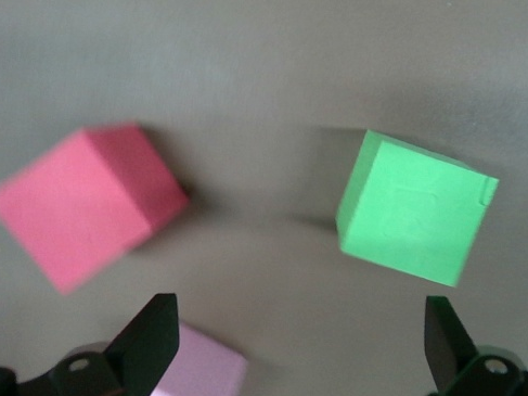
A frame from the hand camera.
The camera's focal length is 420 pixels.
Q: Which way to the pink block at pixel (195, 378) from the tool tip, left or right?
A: left
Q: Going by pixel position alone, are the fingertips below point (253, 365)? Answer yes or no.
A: no
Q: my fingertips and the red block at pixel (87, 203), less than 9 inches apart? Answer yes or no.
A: yes
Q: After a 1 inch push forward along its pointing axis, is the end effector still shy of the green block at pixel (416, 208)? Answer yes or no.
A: yes
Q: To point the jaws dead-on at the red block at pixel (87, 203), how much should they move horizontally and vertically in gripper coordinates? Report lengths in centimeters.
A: 11.0 centimeters left, then 3.7 centimeters up
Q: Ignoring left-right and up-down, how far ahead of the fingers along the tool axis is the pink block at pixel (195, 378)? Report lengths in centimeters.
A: 7.6 centimeters
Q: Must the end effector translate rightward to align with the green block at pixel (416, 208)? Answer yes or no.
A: yes
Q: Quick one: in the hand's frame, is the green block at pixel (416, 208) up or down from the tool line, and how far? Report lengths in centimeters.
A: 3.4 centimeters up
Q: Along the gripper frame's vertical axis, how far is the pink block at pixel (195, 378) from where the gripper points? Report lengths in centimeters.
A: 7.3 centimeters down
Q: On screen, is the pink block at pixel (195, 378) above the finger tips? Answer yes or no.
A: no
